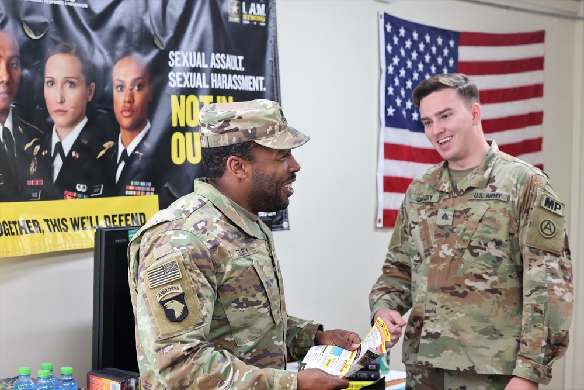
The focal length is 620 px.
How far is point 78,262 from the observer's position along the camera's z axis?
2.85 m

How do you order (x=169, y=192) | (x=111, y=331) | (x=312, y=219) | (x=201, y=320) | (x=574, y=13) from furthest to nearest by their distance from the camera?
(x=574, y=13) → (x=312, y=219) → (x=169, y=192) → (x=111, y=331) → (x=201, y=320)

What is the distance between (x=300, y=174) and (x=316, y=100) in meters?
0.47

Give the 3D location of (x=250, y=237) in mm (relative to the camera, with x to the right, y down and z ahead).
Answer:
(-124, 128, 1857)

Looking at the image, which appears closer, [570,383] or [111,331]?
[111,331]

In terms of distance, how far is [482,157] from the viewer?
2.61m

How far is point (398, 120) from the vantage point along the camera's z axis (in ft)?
13.3

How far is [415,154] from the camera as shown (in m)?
4.14

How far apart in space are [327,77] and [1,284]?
216cm

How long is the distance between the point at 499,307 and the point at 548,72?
3063 mm

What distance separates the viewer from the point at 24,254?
2631mm

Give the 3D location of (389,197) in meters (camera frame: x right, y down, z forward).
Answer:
(0.64, 0.02, 4.05)

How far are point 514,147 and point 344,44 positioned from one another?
169cm

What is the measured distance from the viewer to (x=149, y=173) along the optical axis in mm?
3047

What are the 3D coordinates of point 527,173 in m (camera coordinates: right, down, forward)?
(0.94, -0.08, 2.46)

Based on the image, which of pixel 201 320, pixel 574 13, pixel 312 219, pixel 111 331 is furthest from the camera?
pixel 574 13

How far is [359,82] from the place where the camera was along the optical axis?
3914 millimetres

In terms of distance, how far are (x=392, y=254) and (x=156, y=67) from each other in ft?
4.80

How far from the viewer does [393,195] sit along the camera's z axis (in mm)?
4070

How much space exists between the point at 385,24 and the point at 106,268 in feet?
8.08

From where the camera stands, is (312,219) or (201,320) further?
(312,219)

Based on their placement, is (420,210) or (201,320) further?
(420,210)

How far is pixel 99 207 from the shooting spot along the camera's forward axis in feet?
9.39
